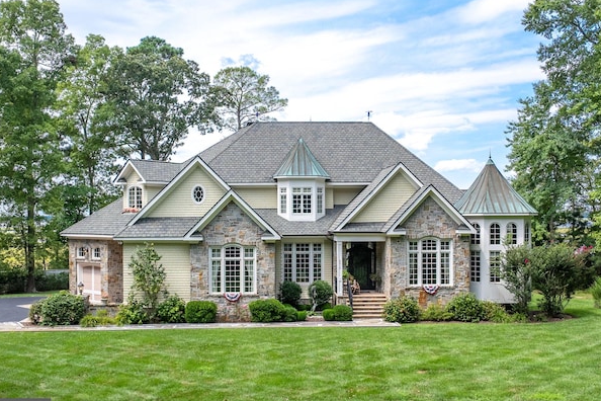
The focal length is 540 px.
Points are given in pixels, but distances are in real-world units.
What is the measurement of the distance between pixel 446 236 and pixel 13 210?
3001 centimetres

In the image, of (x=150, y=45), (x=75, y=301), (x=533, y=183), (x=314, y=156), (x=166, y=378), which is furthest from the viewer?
(x=150, y=45)

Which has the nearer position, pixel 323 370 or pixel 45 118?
pixel 323 370

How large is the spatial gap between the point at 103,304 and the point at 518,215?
18.8 metres

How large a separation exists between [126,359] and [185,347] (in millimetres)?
2070

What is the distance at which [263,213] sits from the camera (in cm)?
2723

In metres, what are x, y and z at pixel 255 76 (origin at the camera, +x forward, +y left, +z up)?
(49.60, 4.10, 11.29)

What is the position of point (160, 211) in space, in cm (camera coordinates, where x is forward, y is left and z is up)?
(2492, 642, -49)

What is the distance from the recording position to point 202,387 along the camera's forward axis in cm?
1334

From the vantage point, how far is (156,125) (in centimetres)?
4690

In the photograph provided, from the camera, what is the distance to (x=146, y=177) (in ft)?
86.6

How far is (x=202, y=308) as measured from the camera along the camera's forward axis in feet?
73.5

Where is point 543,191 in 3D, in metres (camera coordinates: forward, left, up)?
(34.20, -15.38, 0.54)

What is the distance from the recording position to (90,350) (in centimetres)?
1717

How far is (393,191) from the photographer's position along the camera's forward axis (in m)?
25.2

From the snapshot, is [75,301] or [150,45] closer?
[75,301]

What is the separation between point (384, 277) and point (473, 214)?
488 cm

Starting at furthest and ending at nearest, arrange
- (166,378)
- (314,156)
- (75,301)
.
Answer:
(314,156) → (75,301) → (166,378)

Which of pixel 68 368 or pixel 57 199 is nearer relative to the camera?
pixel 68 368

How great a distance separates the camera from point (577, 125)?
34255 millimetres

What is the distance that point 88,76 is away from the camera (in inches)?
1621

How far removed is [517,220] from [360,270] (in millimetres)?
7640

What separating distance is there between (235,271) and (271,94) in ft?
95.9
